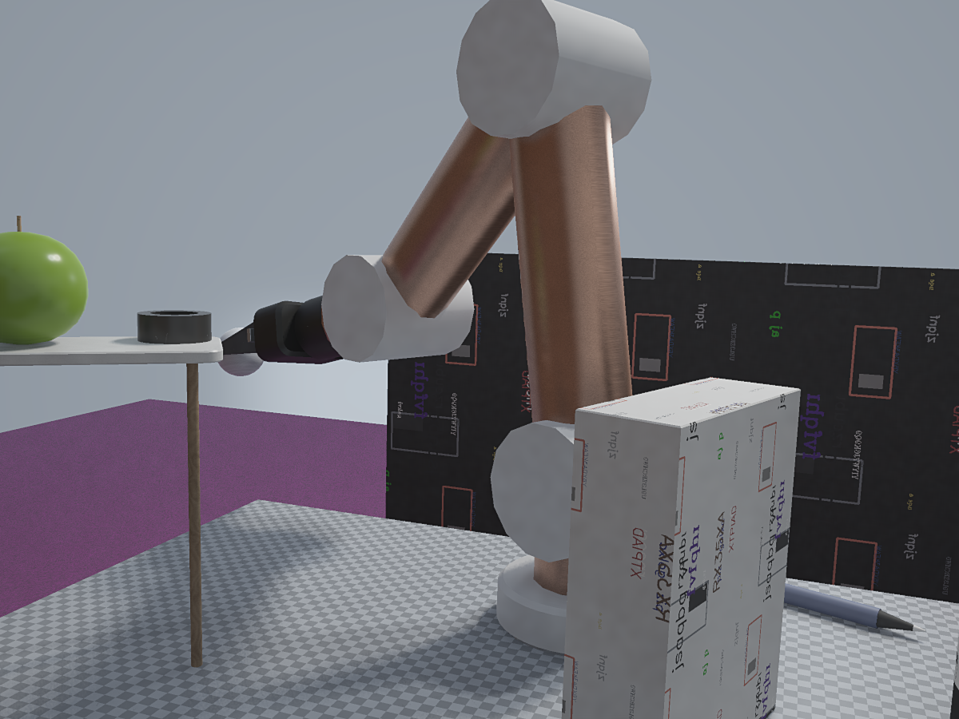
how much farther the marker at pixel x=845, y=609 is than the spot at x=119, y=359 = 5.8 inches
camera range gap the spot at x=502, y=503 over the box at pixel x=679, y=552 = 9.2 inches
camera proximity the spot at x=139, y=694 vs the spot at x=825, y=325 = the spot at x=139, y=694
the spot at x=486, y=516 distance from lens = 49.4 inches
